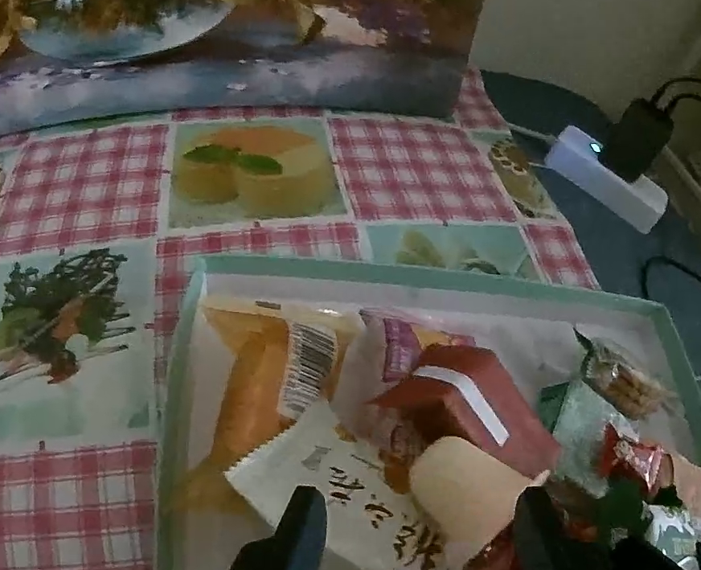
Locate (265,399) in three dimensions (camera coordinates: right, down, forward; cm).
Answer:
(-3.2, 4.1, 17.7)

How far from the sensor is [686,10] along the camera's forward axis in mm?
439

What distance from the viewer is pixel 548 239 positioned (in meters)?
0.342

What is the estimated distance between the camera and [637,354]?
28.4 cm

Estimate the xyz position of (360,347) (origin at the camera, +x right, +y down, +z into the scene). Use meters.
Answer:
(0.004, 0.028, 0.221)

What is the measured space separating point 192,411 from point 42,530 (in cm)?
9.4

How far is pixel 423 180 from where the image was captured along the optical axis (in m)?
0.356

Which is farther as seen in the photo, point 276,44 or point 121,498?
point 276,44

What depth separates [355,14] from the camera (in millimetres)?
347

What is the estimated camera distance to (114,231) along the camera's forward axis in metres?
0.279

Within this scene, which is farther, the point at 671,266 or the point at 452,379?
the point at 671,266

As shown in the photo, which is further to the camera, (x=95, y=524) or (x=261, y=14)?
(x=261, y=14)

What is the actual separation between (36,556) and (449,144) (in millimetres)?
395

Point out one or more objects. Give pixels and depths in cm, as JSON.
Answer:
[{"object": "white wrapper", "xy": [370, 505], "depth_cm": 15.2}]

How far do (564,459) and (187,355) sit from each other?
7.12 inches

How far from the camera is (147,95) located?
34.7 centimetres

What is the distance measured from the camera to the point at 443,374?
0.588 ft

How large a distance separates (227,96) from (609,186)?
1.070 feet
